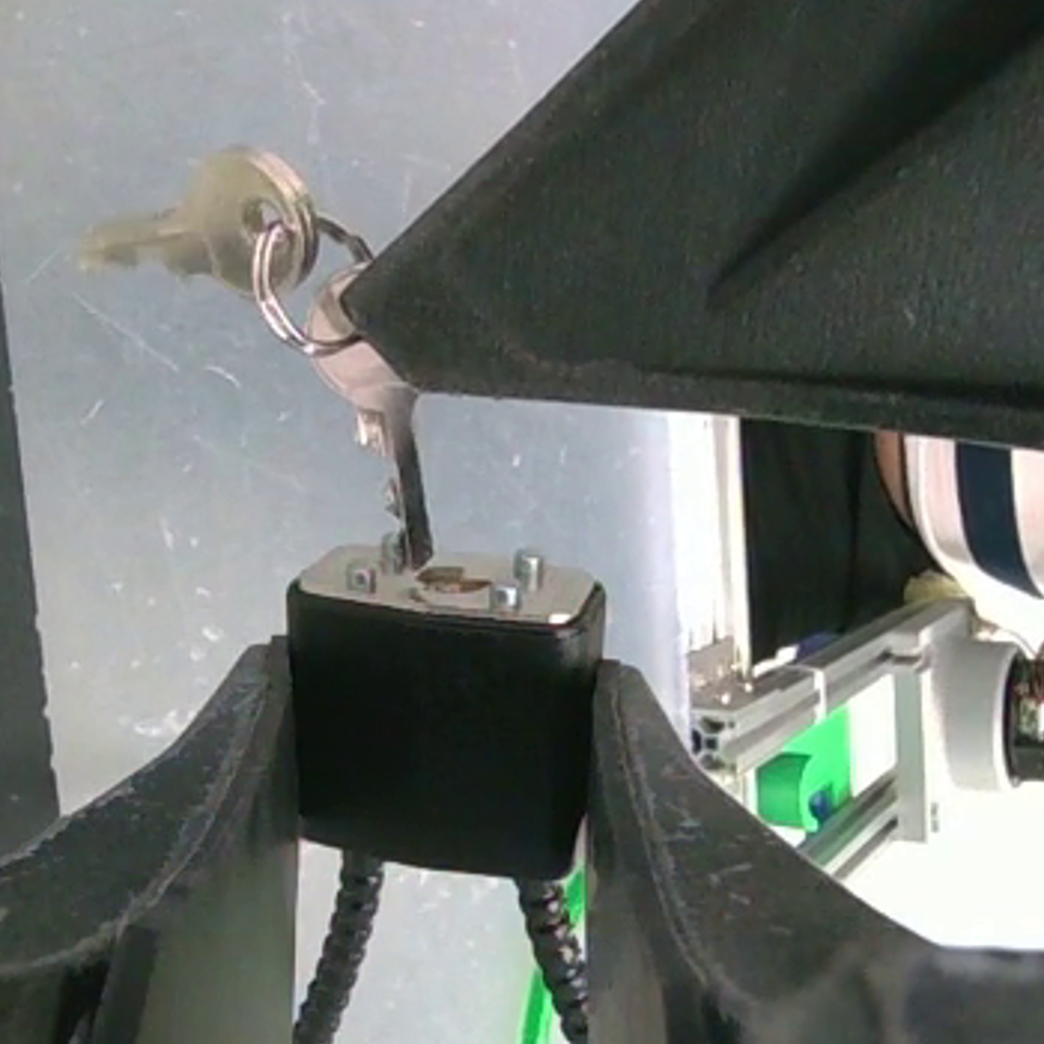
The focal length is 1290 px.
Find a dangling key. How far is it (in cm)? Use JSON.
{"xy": [350, 365], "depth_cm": 13.0}
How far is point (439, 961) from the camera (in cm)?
50.2
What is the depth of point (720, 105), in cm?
10.8
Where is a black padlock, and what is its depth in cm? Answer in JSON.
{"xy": [445, 648], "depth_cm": 13.2}
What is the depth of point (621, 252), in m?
0.115
